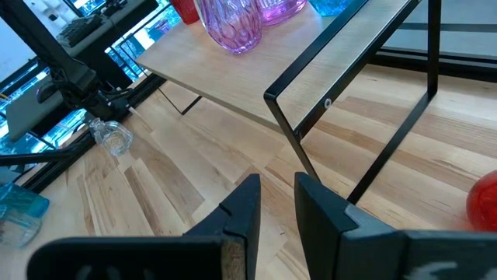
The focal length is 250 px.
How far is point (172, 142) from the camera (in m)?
0.50
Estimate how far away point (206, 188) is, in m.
0.38
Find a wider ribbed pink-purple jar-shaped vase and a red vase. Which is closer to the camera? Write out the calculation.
Wider ribbed pink-purple jar-shaped vase: at (230, 19), depth ≈ 24.1 cm
Red vase: at (482, 195), depth ≈ 19.5 cm
Comparison: 19.5 < 24.1
Closer: red vase
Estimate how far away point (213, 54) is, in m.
0.31
